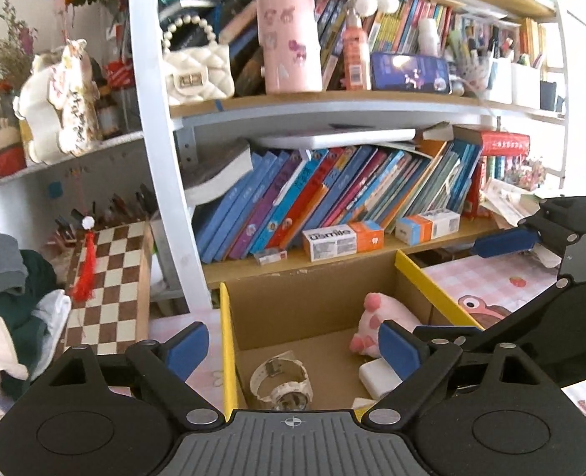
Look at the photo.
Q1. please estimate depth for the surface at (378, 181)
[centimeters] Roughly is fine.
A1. 58

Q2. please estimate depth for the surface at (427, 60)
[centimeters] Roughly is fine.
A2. 45

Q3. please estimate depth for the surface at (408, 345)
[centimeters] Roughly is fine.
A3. 11

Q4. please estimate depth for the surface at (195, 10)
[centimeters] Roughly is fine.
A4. 36

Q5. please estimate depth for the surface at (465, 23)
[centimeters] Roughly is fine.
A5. 46

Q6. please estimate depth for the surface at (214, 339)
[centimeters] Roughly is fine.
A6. 44

